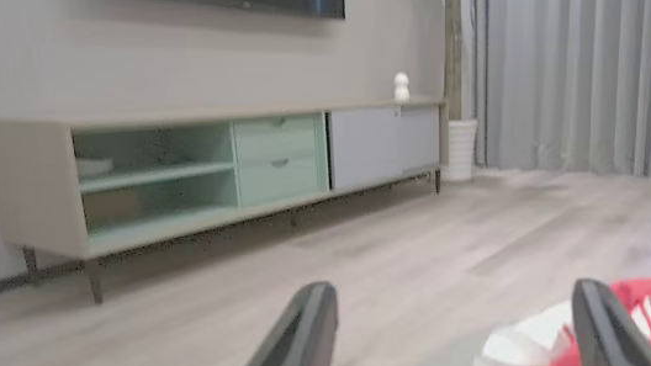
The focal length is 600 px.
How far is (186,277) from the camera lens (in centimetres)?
204.6

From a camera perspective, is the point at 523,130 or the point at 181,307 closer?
the point at 181,307

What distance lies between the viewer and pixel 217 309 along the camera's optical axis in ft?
5.675

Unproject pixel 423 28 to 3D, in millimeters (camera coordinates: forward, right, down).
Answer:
(3644, 586, -910)

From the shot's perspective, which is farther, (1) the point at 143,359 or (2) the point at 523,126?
(2) the point at 523,126

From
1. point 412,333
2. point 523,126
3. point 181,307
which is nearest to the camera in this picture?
point 412,333

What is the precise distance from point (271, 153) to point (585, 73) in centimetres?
238.0

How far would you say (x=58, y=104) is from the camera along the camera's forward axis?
2.089 metres

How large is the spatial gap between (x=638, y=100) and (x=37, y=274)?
3247 mm

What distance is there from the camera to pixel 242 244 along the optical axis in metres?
2.415

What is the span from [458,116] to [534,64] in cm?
74.7

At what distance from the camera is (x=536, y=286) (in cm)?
169.1

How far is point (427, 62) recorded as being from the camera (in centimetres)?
368.7

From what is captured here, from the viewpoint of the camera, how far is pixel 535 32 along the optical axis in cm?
385.4

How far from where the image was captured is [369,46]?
3262 mm

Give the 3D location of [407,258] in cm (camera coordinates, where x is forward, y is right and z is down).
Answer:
(207.3, 28.3, 26.0)

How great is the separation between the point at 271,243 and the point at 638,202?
1765 millimetres

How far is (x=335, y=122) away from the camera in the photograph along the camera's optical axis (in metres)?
2.499

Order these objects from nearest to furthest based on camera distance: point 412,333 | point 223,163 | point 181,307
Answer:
point 412,333
point 181,307
point 223,163

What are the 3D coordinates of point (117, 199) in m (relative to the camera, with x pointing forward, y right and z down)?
(2.115, -0.654, 0.060)

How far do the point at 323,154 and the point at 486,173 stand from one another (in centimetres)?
175.9

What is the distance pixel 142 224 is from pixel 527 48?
9.355 feet

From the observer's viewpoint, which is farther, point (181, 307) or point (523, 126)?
point (523, 126)
